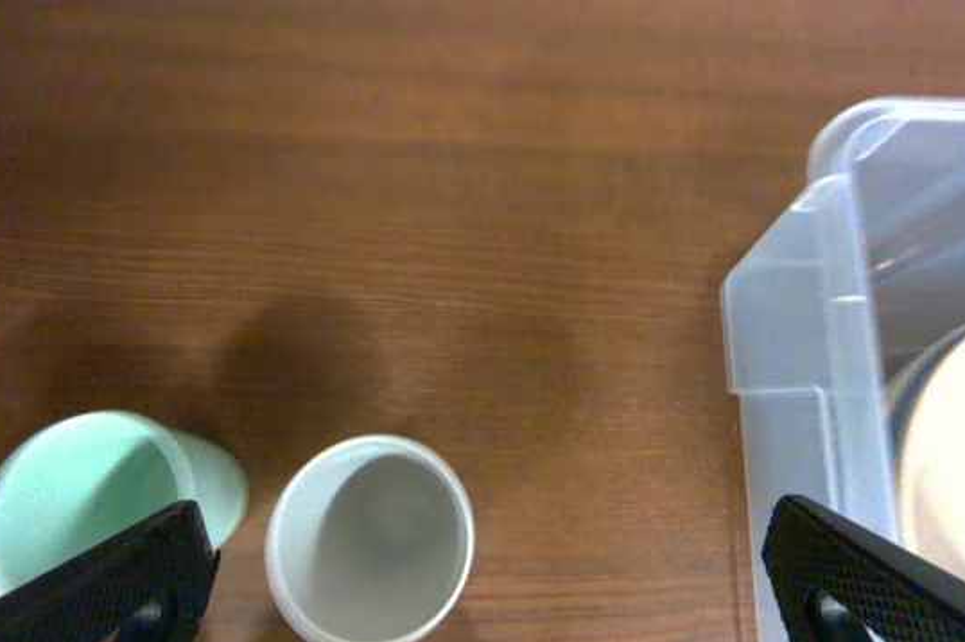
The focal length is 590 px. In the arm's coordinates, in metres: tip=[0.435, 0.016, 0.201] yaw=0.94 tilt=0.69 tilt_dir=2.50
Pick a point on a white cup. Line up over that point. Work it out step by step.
White cup: pixel (372, 520)
Where the gripper would land: (489, 483)
Gap right in the image: about -0.060 m
Gap up in the image: about -0.019 m
Image right, in the arm's axes = (cos(yaw), sin(yaw)) = (cos(0.94), sin(0.94)) = (0.590, 0.808)
Image up, in the arm's axes = (-sin(yaw), cos(yaw)) = (-0.808, 0.590)
Move = gap right * image right + gap up * image up = -0.060 * (0.590, 0.808) + (-0.019) * (-0.808, 0.590) = (-0.020, -0.060) m
New position = tip + move = (0.435, 0.016) + (-0.020, -0.060) = (0.415, -0.044) m
Distance to move = sqrt((-0.020)^2 + (-0.060)^2) = 0.063 m
Already lined up (within 0.02 m)? 0.063 >= 0.02, so no
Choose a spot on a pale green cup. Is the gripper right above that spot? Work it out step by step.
Pale green cup: pixel (108, 465)
Where the gripper would land: (489, 483)
Gap right in the image: about -0.179 m
Gap up in the image: about 0.007 m
Image right, in the arm's axes = (cos(yaw), sin(yaw)) = (cos(0.94), sin(0.94)) = (0.590, 0.808)
Image up, in the arm's axes = (-sin(yaw), cos(yaw)) = (-0.808, 0.590)
Move = gap right * image right + gap up * image up = -0.179 * (0.590, 0.808) + 0.007 * (-0.808, 0.590) = (-0.111, -0.141) m
New position = tip + move = (0.435, 0.016) + (-0.111, -0.141) = (0.324, -0.125) m
Distance to move = sqrt((-0.111)^2 + (-0.141)^2) = 0.179 m
Lined up (within 0.02 m)? 0.179 >= 0.02, so no
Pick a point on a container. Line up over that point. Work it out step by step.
Container: pixel (913, 244)
Where the gripper would land: (489, 483)
Gap right in the image: about 0.202 m
Gap up in the image: about 0.114 m
Image right, in the arm's axes = (cos(yaw), sin(yaw)) = (cos(0.94), sin(0.94)) = (0.590, 0.808)
Image up, in the arm's axes = (-sin(yaw), cos(yaw)) = (-0.808, 0.590)
Move = gap right * image right + gap up * image up = 0.202 * (0.590, 0.808) + 0.114 * (-0.808, 0.590) = (0.027, 0.230) m
New position = tip + move = (0.435, 0.016) + (0.027, 0.230) = (0.462, 0.246) m
Distance to move = sqrt(0.027^2 + 0.230^2) = 0.232 m
Already lined up (within 0.02 m)? 0.232 >= 0.02, so no
